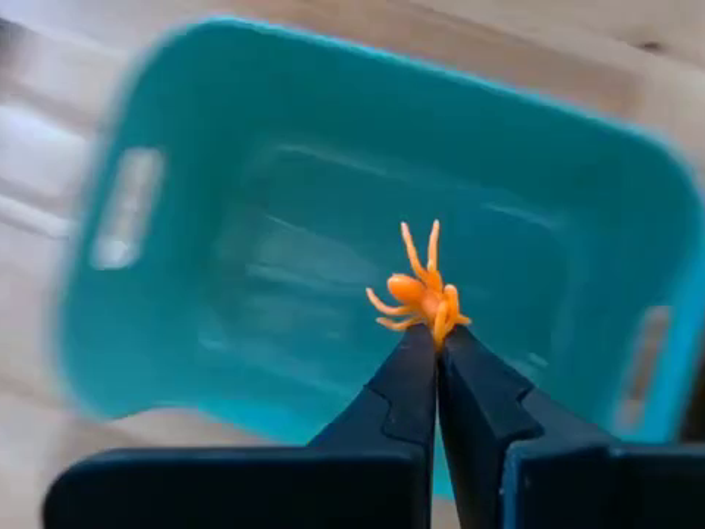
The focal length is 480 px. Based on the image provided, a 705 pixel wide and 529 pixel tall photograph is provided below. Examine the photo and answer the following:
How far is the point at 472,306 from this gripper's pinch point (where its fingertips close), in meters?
0.123

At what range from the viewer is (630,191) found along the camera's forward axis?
6.55 inches

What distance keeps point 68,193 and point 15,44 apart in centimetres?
8.6

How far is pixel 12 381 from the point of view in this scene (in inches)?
10.48

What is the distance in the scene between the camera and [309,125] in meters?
0.228

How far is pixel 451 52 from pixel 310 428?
0.188 meters

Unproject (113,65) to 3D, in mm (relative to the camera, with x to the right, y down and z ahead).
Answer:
(-124, -104, 261)

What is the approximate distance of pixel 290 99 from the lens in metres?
0.205

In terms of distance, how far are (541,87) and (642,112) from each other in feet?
0.163

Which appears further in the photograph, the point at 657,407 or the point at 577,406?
the point at 577,406

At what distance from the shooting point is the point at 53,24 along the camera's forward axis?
0.875ft

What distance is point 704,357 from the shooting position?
20.6cm

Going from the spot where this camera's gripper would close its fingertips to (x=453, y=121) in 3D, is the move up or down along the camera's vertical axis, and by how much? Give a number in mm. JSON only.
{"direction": "up", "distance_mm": 74}

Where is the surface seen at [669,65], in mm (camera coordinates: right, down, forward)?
(152, -96, 215)

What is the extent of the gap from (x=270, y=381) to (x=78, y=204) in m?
0.139

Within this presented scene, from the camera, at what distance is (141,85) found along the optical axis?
172 mm

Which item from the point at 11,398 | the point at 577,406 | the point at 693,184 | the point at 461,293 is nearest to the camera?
the point at 693,184

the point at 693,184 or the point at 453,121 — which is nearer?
the point at 693,184

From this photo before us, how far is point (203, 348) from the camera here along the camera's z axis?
23.7 cm

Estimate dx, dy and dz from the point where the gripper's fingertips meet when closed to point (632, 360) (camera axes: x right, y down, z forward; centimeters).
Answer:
(8.3, 1.7, 5.9)

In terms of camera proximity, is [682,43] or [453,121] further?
[682,43]

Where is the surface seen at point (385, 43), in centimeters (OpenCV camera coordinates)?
(1.7, -11.1, 23.8)

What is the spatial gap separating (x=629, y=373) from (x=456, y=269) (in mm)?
88

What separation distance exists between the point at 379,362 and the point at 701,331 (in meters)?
0.135

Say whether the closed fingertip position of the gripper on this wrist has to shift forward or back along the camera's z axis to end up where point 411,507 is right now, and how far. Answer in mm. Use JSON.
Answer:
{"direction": "back", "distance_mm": 72}

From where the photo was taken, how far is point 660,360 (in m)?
0.153

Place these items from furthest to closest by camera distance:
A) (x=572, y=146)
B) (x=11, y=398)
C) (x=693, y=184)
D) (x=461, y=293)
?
(x=11, y=398) → (x=461, y=293) → (x=572, y=146) → (x=693, y=184)
